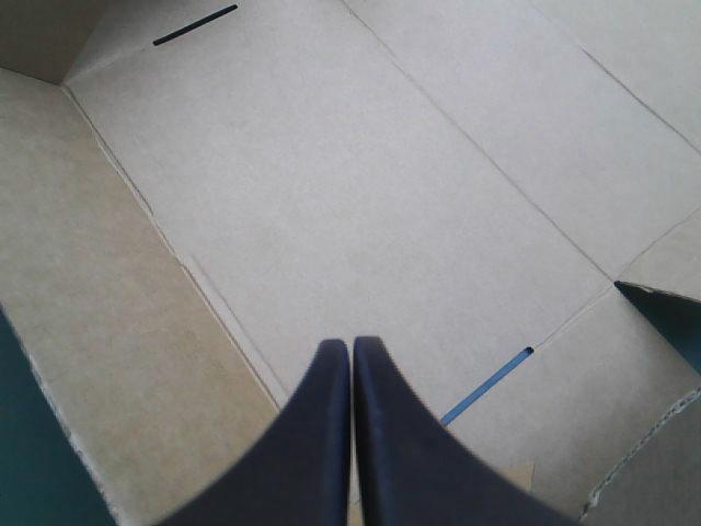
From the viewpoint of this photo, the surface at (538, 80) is thirteen inches away.
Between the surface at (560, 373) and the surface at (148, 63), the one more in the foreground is the surface at (560, 373).
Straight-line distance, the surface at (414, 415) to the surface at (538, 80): twelve inches.
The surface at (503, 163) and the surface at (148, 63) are nine inches apart.
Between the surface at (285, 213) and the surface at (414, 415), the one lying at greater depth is the surface at (285, 213).
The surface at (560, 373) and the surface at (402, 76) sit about seven inches from each other.
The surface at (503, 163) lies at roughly twelve inches from the camera.
